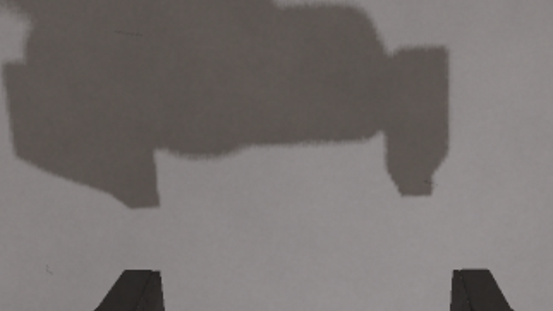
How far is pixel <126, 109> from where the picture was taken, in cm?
23.7
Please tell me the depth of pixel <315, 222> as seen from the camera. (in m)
0.246
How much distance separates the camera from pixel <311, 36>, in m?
0.228
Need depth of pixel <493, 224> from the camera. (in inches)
9.6
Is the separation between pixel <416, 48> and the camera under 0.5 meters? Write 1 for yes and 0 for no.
1
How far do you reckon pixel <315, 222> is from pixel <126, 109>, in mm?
78
